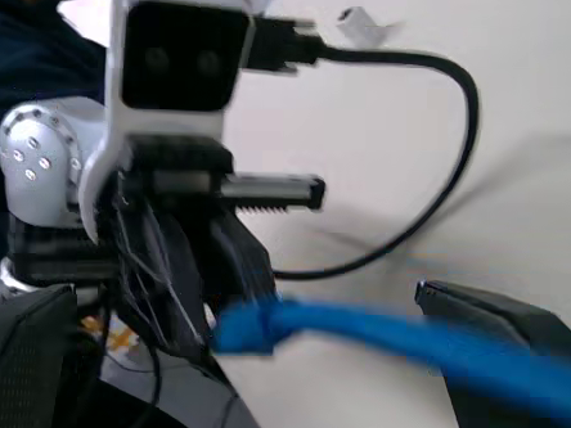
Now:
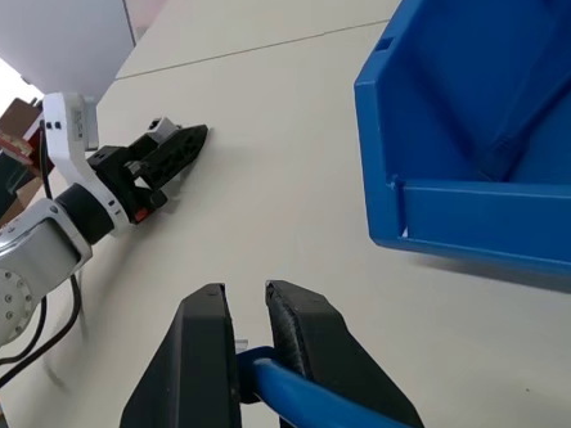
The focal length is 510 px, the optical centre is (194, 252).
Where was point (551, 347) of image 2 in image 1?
out of view
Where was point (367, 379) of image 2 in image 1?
on the gripper
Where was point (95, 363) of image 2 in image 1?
hidden
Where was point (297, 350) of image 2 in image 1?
on the gripper
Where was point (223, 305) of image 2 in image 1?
on the gripper
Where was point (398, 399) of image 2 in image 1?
on the gripper
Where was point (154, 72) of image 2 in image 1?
out of view
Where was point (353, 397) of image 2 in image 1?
on the gripper
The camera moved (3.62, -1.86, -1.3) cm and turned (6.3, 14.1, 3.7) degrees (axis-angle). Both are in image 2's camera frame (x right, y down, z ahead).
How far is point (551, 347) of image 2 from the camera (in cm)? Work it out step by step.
Same point in image 1: out of view, so can't triangulate
Depth by eye ≈ 17.1 cm
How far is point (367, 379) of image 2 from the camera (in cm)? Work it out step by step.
Same point in image 1: it moves with the camera, so can't triangulate
Depth by eye ≈ 6.8 cm
